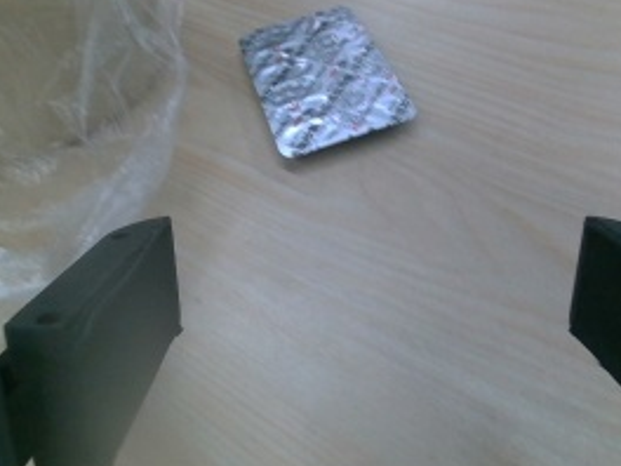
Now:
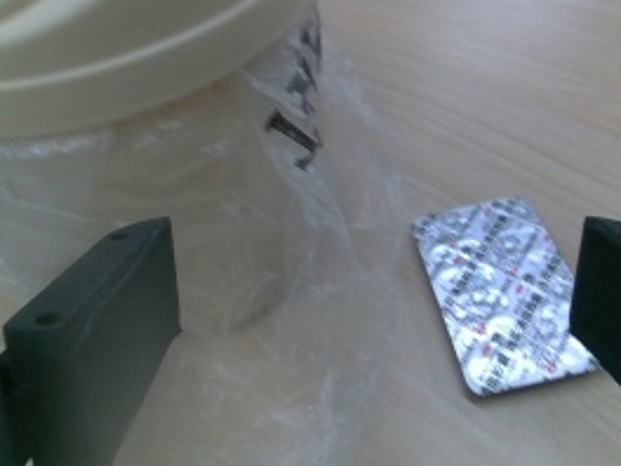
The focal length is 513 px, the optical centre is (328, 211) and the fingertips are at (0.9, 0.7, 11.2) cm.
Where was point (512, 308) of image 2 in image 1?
[325, 88]
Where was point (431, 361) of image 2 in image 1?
[251, 143]
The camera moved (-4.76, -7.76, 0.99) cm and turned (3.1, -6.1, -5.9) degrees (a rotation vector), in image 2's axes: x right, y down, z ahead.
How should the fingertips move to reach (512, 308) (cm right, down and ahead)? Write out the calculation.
Match in image 1: (325, 88)
Lens distortion: small
With the camera's turn undone = (325, 88) rotated by (-3.1, 6.1, 5.9) degrees = (391, 119)
Disparity in y = 119 - 308 = -189 px
Pixels from centre = 119 - 211 = -92 px
Depth = (focal length × move down - pixels from centre × move ahead) / disparity = (513 × (-7.76) - (-92) × 0.99) / (-189) = (-3980.88 - (-91.08)) / (-189) = -3889.8 / (-189) = 20.6 cm
Right of the camera = (x - centre x) × depth / focal length = (512 - 328) × 20.6 / 513 = 7.4 cm
Down from the camera = (y - centre y) × depth / focal length = (308 - 211) × 20.6 / 513 = 3.9 cm
From the fingertips = (right, down, depth) - fingertips = (7.4, 3.9, 20.6) - (0.9, 0.7, 11.2) = (6.5, 3.2, 9.4) cm
Between the fingers? no
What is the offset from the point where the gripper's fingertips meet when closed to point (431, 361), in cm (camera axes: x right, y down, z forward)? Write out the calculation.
Match in image 1: (251, 143)
Lens distortion: small
With the camera's turn undone = (251, 143) rotated by (-3.1, 6.1, 5.9) degrees = (312, 167)
Disparity in y = 167 - 361 = -194 px
Pixels from centre = 167 - 211 = -44 px
Depth = (focal length × move down - pixels from centre × move ahead) / disparity = (513 × (-7.76) - (-44) × 0.99) / (-194) = (-3980.88 - (-43.56)) / (-194) = -3937.32 / (-194) = 20.3 cm
Right of the camera = (x - centre x) × depth / focal length = (431 - 328) × 20.3 / 513 = 4.1 cm
Down from the camera = (y - centre y) × depth / focal length = (361 - 211) × 20.3 / 513 = 5.9 cm
From the fingertips = (right, down, depth) - fingertips = (4.1, 5.9, 20.3) - (0.9, 0.7, 11.2) = (3.2, 5.2, 9.1) cm
Between the fingers? no
